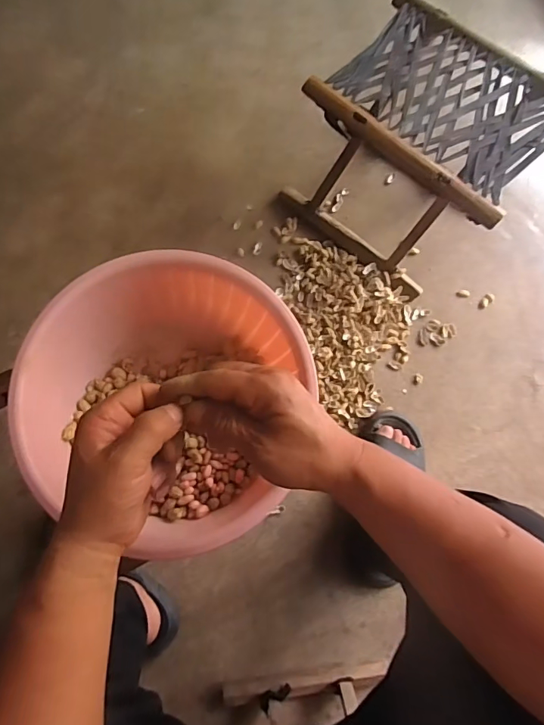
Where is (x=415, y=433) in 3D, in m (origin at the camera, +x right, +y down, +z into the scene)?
(0.252, 0.125, 0.827)

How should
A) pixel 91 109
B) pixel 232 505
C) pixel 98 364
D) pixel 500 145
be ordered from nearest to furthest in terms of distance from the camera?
pixel 232 505 → pixel 98 364 → pixel 500 145 → pixel 91 109

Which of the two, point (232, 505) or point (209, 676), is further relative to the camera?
point (209, 676)

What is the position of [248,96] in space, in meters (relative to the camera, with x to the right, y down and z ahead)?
(-0.058, -0.611, 0.992)

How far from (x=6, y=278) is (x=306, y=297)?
0.605 m

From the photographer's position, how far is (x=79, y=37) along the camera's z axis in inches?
38.45

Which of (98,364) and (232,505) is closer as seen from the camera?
(232,505)

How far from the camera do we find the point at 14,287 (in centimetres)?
85.1

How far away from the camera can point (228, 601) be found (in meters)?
0.758

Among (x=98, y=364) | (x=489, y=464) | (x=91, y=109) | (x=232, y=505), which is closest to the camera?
(x=232, y=505)

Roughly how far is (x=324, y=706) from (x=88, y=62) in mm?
1352

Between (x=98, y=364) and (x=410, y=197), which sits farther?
(x=410, y=197)

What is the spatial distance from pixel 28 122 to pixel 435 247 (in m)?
0.910

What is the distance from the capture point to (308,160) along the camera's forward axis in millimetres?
1044

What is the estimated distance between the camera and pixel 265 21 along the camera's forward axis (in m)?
1.024

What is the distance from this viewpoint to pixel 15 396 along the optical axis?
42.1 cm

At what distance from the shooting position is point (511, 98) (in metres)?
0.693

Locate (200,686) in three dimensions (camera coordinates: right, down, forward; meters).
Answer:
(-0.117, 0.503, 0.709)

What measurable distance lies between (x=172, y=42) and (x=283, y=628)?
1.239m

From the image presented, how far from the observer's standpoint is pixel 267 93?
992 millimetres

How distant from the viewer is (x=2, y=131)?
0.898 metres

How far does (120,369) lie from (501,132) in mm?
638

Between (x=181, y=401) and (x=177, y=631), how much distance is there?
56.9cm
